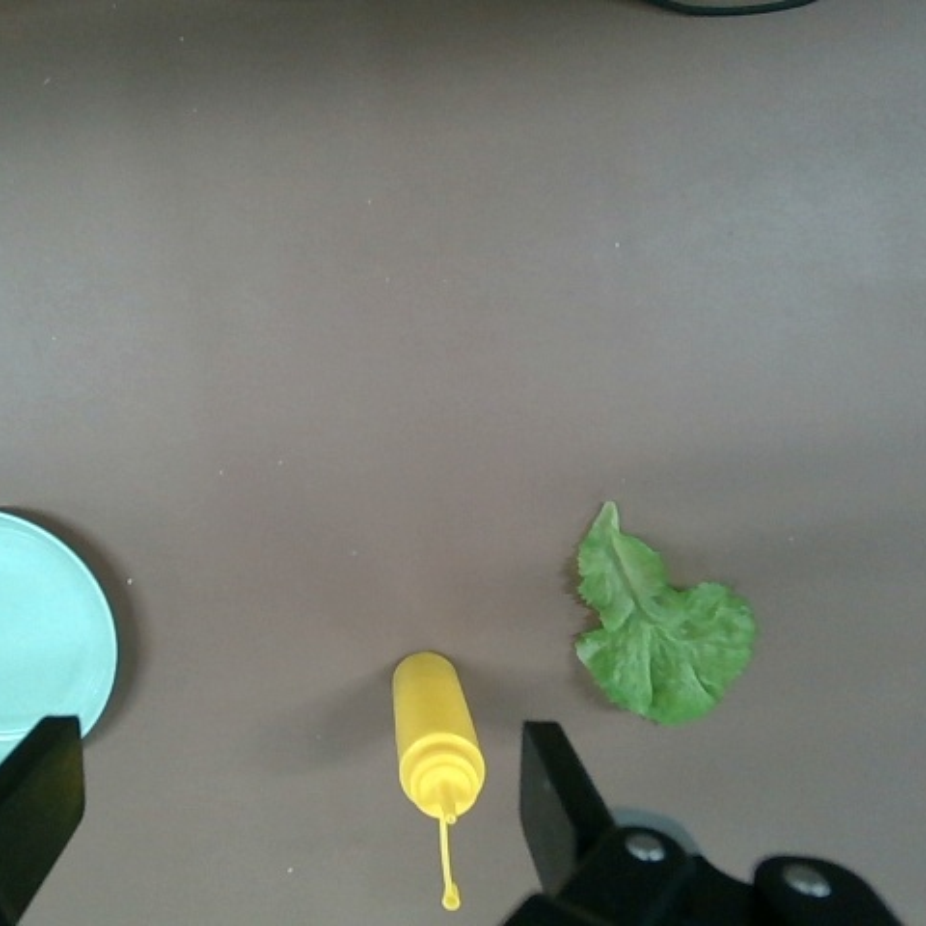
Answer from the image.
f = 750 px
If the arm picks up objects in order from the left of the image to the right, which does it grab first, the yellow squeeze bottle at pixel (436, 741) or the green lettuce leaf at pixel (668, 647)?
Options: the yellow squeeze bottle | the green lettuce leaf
the yellow squeeze bottle

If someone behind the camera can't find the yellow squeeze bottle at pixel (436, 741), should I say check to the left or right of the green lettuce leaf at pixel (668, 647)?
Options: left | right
left

